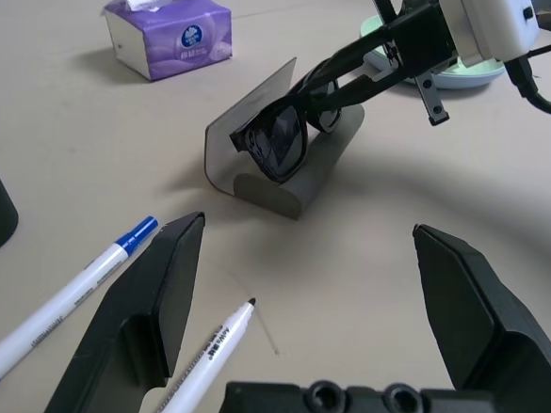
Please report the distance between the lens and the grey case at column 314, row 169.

29.7 centimeters.

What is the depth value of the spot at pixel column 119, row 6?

42.0 centimeters.

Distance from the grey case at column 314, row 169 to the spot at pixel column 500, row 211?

16.1 centimeters.

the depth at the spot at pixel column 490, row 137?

38.4 centimeters.

